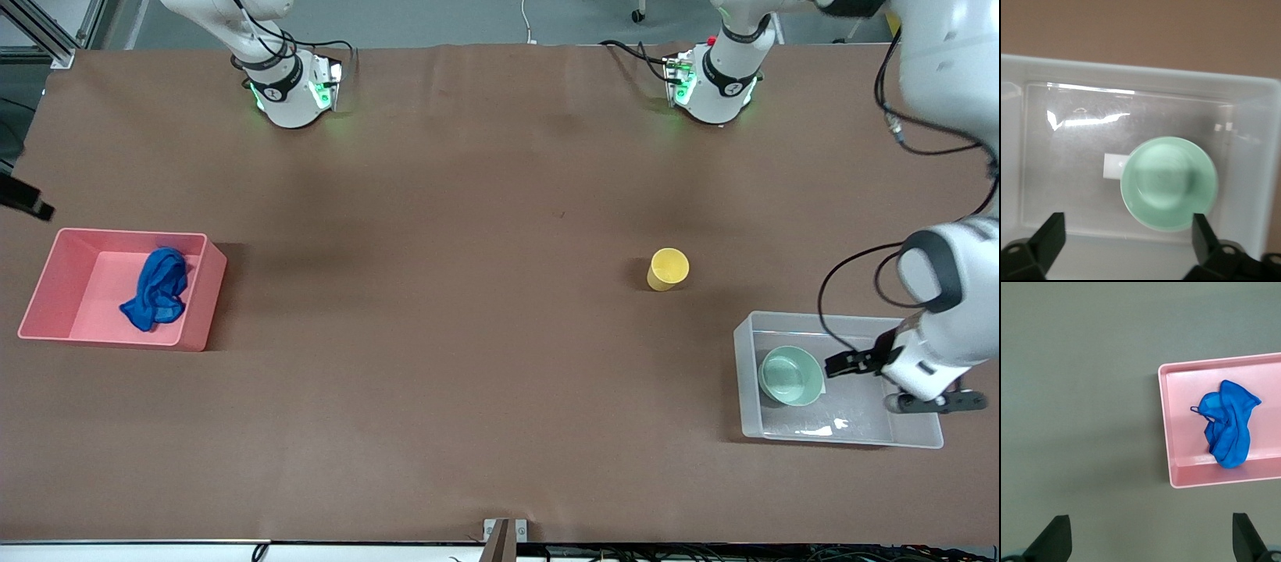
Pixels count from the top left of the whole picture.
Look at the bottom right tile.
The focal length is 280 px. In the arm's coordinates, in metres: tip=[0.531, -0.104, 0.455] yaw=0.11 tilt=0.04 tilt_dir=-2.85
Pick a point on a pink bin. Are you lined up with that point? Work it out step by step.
Pink bin: pixel (1246, 478)
Spot straight below the gripper: (1171, 421)
Gap right in the picture ≈ 0.152 m
Gap up in the picture ≈ -0.109 m
Picture right, in the arm's axes = (cos(yaw), sin(yaw)) = (cos(0.11), sin(0.11)) = (0.994, 0.110)
Picture up, in the arm's axes = (-sin(yaw), cos(yaw)) = (-0.110, 0.994)
Move = gap right × picture right + gap up × picture up = 0.152 × (0.994, 0.110) + (-0.109) × (-0.110, 0.994) = (0.163, -0.092) m
New position = tip + move = (0.531, -0.104) + (0.163, -0.092) = (0.694, -0.196) m
Distance to move = √(0.163² + (-0.092)²) = 0.187 m
Lined up (within 0.02 m)? 0.187 ≥ 0.02, so no
